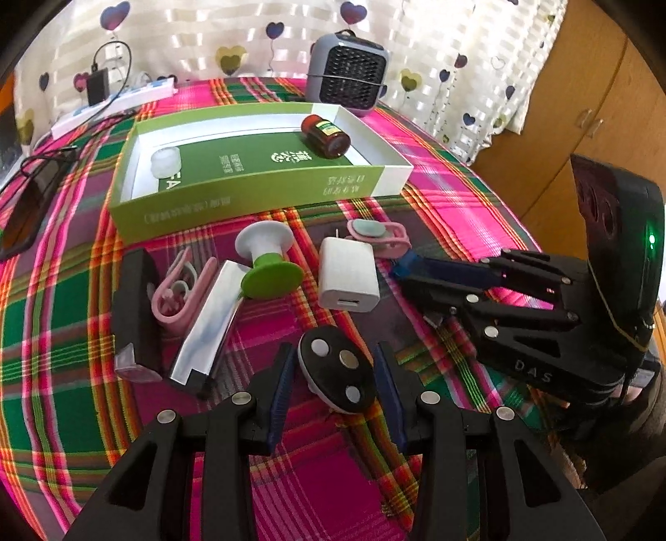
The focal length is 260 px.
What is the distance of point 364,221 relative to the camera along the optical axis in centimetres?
16.6

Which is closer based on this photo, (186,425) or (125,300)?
(186,425)

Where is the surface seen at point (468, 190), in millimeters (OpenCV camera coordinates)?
(184, -124, 296)

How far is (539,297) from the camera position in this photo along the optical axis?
131mm

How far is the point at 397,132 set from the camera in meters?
0.353

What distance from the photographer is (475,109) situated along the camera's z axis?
64.0 centimetres

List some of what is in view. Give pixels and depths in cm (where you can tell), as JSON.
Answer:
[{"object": "power strip", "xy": [116, 107]}, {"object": "grey fan", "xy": [348, 75], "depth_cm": 27.2}, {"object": "brown bottle", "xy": [327, 137], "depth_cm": 21.5}, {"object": "white charger", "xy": [348, 274], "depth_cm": 14.0}, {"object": "green-and-white spool", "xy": [267, 262], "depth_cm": 12.5}, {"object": "open green-and-white box", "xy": [258, 195], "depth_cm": 16.0}]

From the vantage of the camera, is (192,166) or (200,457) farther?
(192,166)

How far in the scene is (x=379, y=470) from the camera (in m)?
0.101

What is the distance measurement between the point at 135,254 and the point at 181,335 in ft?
0.161

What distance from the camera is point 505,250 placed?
0.159 metres

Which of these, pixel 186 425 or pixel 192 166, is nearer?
pixel 186 425

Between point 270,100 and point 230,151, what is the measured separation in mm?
193

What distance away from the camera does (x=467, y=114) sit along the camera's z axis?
667mm

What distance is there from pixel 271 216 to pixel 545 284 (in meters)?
0.195

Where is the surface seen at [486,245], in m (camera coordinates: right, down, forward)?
(0.162, -0.039, 0.233)

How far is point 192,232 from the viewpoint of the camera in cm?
15.1

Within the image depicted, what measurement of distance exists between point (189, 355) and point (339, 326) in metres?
0.081
